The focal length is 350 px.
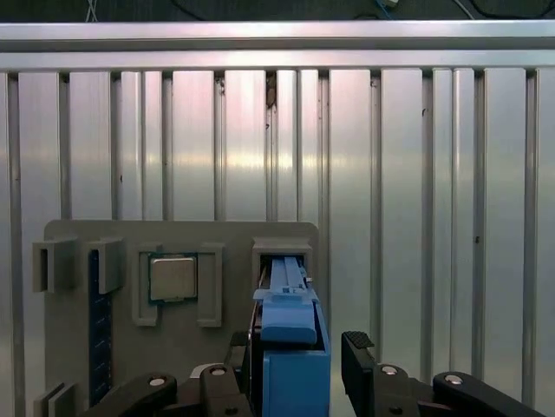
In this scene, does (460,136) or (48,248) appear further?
(460,136)

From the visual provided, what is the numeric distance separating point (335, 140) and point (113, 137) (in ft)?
0.567

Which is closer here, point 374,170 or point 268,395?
point 268,395

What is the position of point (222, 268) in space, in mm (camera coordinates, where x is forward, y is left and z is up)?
(255, 39, -42)

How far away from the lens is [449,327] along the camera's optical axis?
0.267 m

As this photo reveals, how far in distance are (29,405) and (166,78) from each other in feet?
0.911

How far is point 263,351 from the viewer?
0.107 m

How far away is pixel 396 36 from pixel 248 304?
0.761 feet

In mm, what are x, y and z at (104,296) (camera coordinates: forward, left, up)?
(248, 124, -61)

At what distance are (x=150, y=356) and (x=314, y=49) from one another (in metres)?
0.266

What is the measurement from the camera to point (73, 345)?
258mm

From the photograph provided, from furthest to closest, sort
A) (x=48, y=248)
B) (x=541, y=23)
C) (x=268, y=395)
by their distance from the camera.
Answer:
(x=541, y=23) > (x=48, y=248) > (x=268, y=395)

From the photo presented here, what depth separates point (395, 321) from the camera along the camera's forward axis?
0.267 meters

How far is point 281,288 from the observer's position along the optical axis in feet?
0.456

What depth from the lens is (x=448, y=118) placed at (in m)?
0.264

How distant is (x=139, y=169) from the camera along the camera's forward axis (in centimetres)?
26.6

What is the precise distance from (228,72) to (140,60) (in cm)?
6.9

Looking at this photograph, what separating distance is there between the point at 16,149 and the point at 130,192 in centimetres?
9.8

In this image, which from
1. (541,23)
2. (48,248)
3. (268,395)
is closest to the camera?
(268,395)

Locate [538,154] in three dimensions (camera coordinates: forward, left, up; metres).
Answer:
(0.264, -0.204, 0.045)

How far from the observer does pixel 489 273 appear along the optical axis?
26.6cm

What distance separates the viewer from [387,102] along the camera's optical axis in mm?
264

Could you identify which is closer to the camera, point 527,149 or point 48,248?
point 48,248
